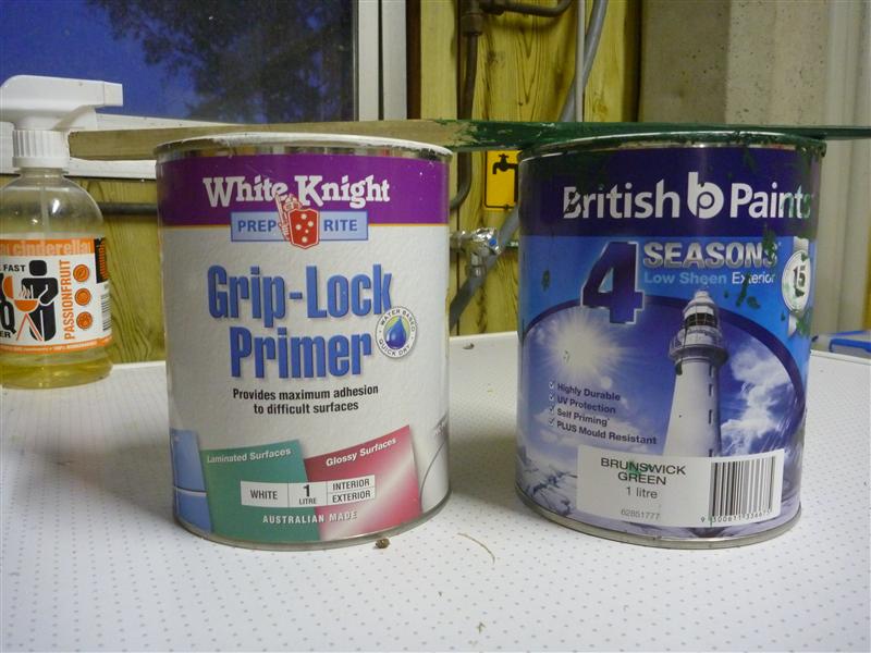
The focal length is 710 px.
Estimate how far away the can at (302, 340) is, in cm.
27.6
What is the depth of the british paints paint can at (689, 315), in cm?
27.7
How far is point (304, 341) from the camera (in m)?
0.22
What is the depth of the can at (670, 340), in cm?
27.7
